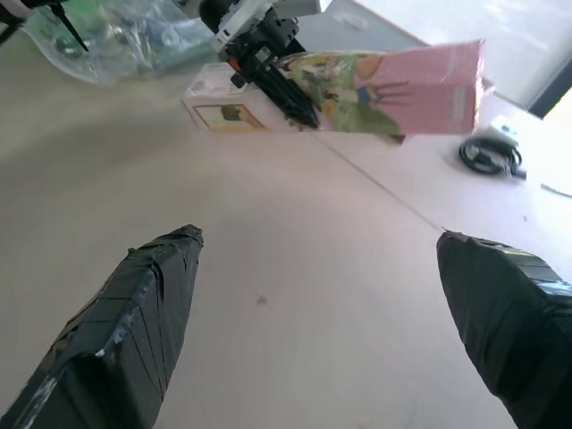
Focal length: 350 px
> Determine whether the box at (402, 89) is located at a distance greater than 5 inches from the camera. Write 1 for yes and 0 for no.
1
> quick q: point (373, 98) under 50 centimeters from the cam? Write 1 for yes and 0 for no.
1
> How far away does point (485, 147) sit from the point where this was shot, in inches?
Approximately 17.4 inches.
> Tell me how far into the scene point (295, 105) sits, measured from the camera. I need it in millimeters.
Approximately 297 millimeters.
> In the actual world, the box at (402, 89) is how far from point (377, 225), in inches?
Approximately 5.4 inches.
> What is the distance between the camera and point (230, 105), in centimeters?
Approximately 33.1 centimeters.
